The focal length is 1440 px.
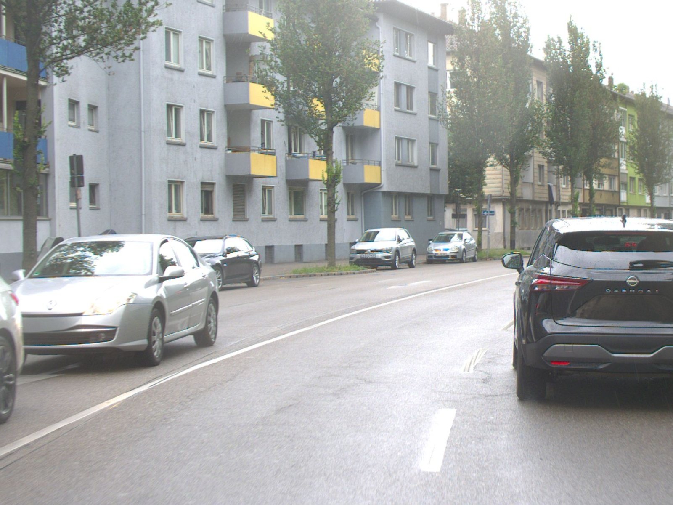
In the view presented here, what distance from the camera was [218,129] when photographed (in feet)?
179

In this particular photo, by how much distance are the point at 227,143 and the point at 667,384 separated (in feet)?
147

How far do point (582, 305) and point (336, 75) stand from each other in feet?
132

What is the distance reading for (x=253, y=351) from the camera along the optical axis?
18087mm

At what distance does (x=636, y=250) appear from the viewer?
11262 millimetres

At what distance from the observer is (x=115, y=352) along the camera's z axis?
48.7 ft

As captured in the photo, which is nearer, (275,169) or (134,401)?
(134,401)

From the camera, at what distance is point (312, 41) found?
51129mm

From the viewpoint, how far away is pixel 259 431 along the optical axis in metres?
10.8

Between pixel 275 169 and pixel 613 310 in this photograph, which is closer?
pixel 613 310

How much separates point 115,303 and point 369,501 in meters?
7.43

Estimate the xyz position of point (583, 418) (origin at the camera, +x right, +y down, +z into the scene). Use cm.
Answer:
(193, 129, 1126)

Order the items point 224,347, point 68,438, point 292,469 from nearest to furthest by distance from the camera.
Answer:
point 292,469 < point 68,438 < point 224,347

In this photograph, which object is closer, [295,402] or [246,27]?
[295,402]

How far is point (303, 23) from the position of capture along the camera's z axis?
51.1 m

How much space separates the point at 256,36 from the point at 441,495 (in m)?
48.7

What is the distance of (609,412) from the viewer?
11927 millimetres

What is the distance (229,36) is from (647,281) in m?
45.3

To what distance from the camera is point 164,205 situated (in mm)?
50476

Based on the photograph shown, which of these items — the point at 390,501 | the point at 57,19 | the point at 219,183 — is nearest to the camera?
the point at 390,501

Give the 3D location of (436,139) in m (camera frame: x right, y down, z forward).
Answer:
(5.25, -5.88, 75.55)

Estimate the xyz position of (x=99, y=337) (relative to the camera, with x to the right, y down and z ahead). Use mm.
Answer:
(-2442, 867, 14917)

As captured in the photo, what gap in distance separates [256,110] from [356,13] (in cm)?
869
